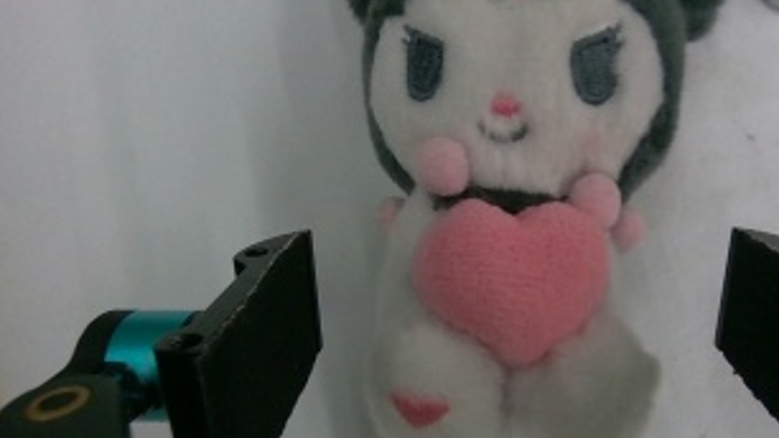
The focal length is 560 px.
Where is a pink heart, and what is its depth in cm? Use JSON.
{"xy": [510, 273], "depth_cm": 8.1}
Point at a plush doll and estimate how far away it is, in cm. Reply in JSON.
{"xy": [530, 31], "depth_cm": 8.7}
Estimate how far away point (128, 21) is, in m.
0.146
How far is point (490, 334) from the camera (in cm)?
8.3
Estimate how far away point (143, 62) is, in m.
0.144
